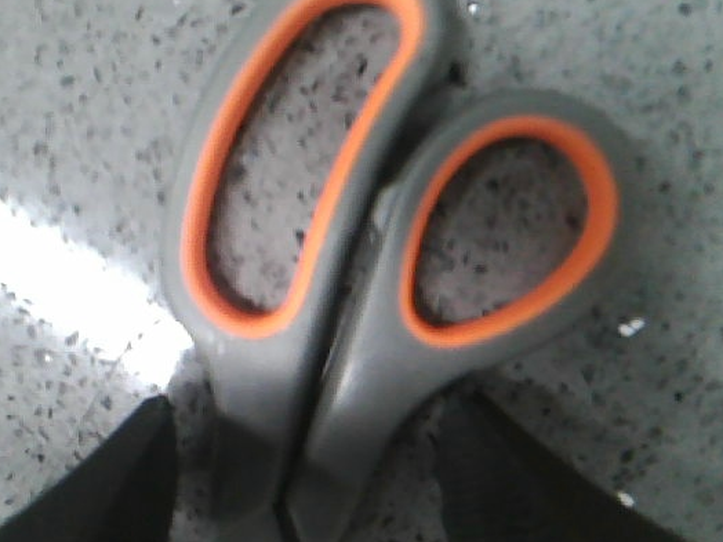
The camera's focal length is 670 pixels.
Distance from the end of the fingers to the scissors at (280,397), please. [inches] 0.4 in
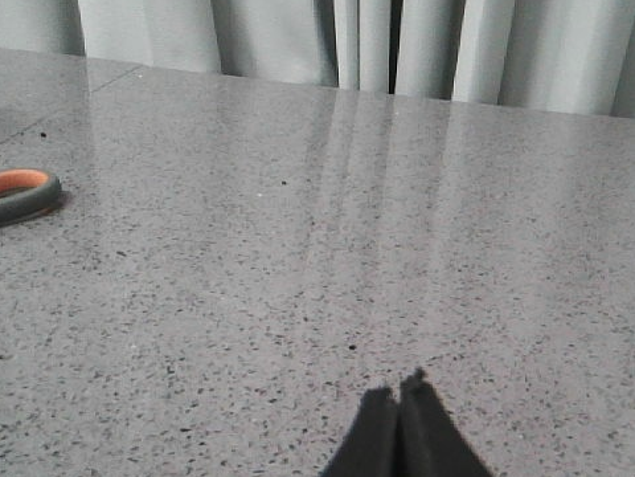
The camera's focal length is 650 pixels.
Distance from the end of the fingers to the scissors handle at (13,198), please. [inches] 11.4 in
